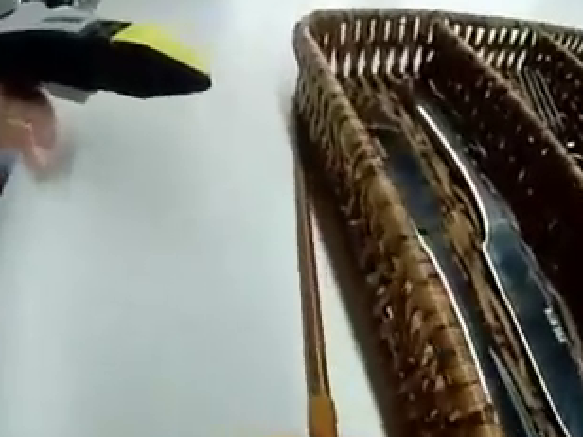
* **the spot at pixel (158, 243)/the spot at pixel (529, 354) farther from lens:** The spot at pixel (158, 243).
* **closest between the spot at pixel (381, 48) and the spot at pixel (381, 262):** The spot at pixel (381, 262).
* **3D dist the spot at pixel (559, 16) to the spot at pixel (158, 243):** 53.3 cm.
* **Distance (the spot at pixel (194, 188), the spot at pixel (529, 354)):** 16.1 cm.
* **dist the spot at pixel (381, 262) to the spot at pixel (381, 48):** 15.2 cm.
